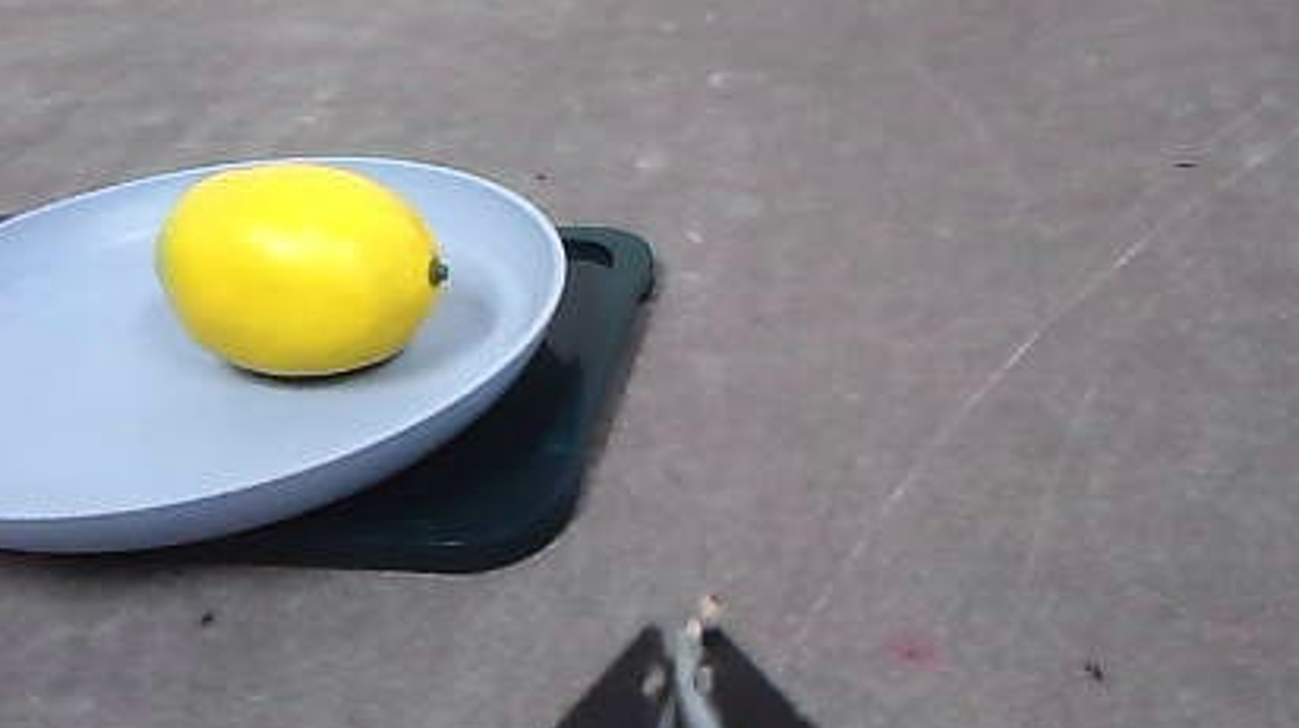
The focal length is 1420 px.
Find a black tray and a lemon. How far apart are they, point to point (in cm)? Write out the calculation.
Black tray: pixel (490, 496), depth ≈ 35.0 cm
Lemon: pixel (301, 269), depth ≈ 36.1 cm
Gap in the image plane ≈ 7.5 cm
Depth gap = 36.1 - 35.0 = 1.1 cm
Distance = √(gap in the image plane² + depth gap²) = √(7.5² + 1.1²) = 7.6 cm
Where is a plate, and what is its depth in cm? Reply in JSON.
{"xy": [14, 395], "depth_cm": 39.7}
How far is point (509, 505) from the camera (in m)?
0.347
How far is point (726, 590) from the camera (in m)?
0.327
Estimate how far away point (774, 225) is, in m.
0.478
